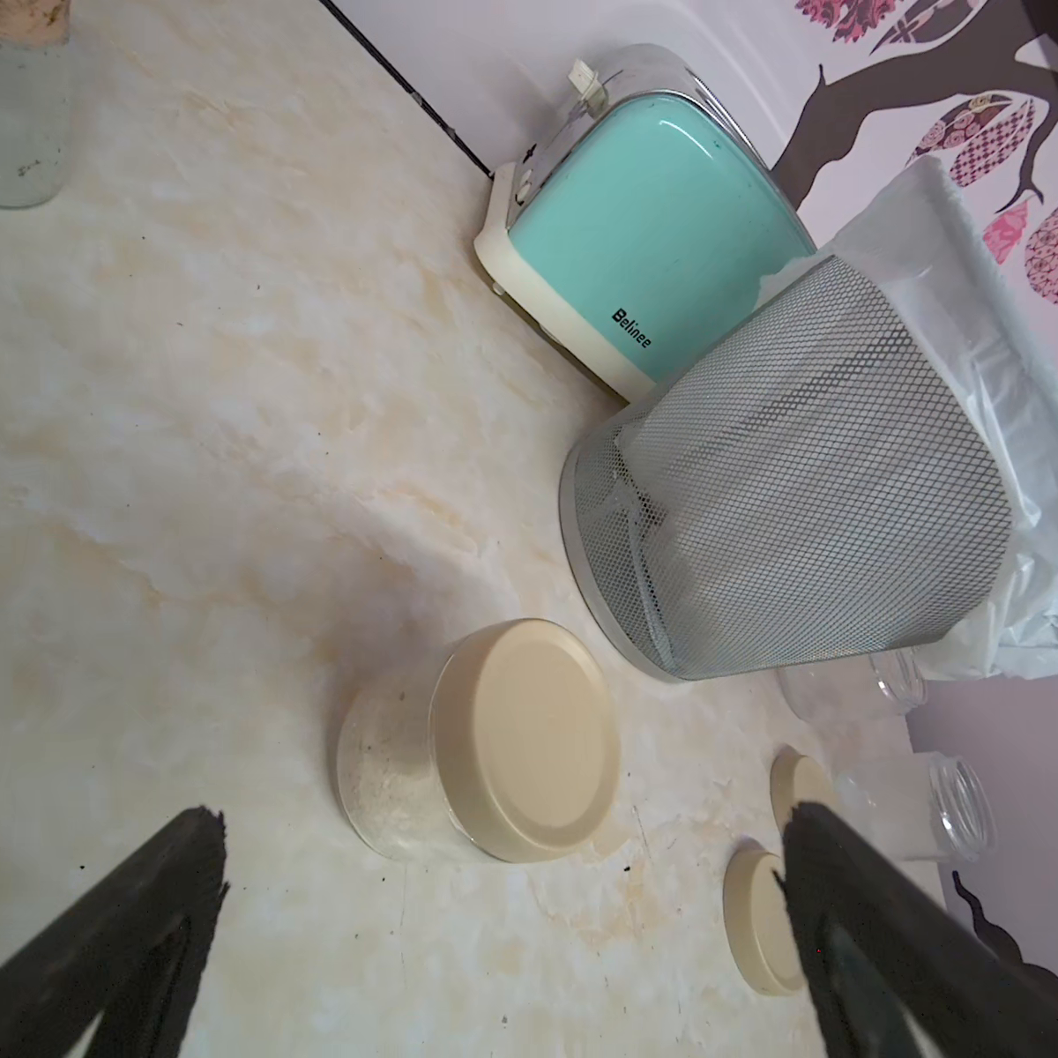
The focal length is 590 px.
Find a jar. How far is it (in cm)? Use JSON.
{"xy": [476, 762], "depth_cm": 19.6}
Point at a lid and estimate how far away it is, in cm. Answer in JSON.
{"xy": [523, 714], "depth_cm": 21.4}
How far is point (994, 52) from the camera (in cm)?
47.8
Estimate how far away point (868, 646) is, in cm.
34.3
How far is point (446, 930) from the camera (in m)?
0.283
